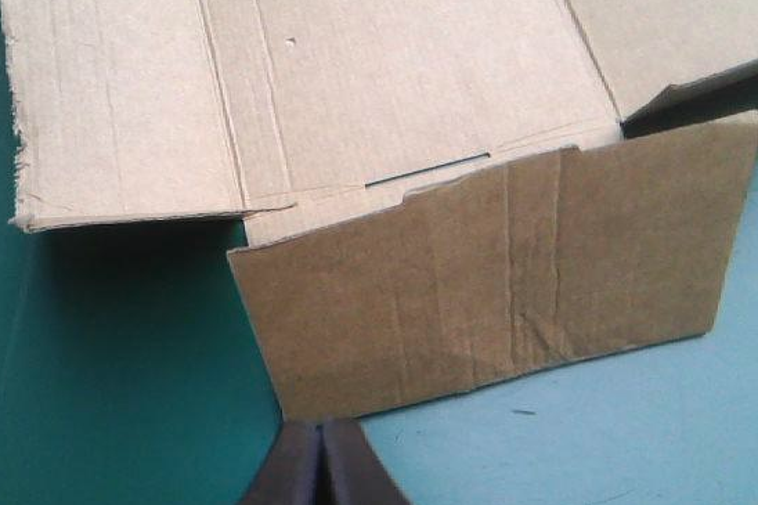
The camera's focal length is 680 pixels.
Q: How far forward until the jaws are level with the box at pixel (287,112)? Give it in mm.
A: Roughly 242 mm ahead of the tips.
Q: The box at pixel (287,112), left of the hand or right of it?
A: Left.
